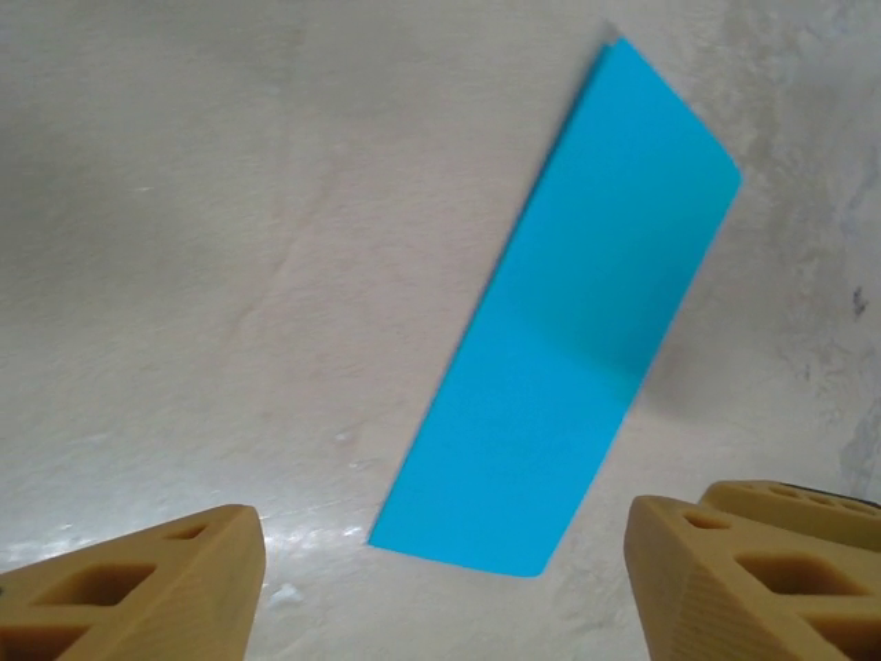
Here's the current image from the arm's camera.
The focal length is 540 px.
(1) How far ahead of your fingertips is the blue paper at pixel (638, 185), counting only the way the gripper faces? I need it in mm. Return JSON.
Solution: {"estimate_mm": 154}
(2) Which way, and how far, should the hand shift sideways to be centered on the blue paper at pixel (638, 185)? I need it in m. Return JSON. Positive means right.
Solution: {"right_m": 0.081}
